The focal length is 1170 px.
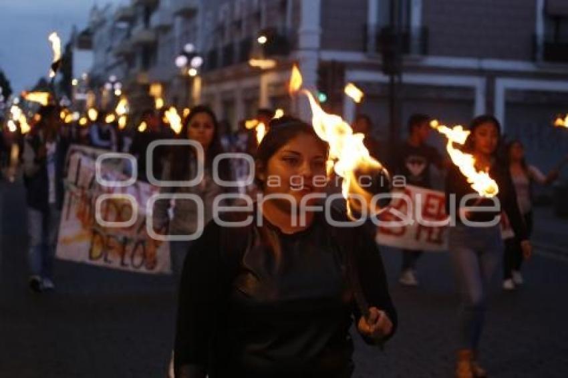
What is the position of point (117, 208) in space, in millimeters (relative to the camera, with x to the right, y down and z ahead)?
(-1663, 197, 11672)

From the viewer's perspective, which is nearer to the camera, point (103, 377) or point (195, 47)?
point (103, 377)

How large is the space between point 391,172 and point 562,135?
78.9 feet

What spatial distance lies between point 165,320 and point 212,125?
68.1 inches

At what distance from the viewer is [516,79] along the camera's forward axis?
3541 centimetres

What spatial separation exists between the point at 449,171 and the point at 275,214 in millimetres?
4444

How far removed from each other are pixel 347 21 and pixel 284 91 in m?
3.47

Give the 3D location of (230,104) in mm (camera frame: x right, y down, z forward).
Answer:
(-2066, -3288, 45344)

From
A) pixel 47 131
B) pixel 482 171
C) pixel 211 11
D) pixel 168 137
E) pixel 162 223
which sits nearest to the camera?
pixel 482 171

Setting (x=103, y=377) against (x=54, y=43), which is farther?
(x=54, y=43)

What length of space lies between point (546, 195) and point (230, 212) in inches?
1013

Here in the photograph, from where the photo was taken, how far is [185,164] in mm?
8719

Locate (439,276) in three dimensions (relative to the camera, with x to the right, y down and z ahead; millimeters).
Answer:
(1707, 965, 12805)

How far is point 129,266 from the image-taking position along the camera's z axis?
1109 centimetres

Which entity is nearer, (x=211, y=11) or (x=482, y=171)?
(x=482, y=171)

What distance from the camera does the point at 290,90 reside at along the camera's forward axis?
5473 millimetres

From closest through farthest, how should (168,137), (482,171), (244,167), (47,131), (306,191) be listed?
(306,191) → (482,171) → (47,131) → (168,137) → (244,167)

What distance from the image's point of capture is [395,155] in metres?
12.0

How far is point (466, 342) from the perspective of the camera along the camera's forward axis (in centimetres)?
708

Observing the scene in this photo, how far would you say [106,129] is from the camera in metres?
19.1

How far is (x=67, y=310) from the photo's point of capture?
9727 millimetres

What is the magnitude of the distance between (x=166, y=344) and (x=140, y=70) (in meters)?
63.3

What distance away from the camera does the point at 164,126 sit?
16094 millimetres
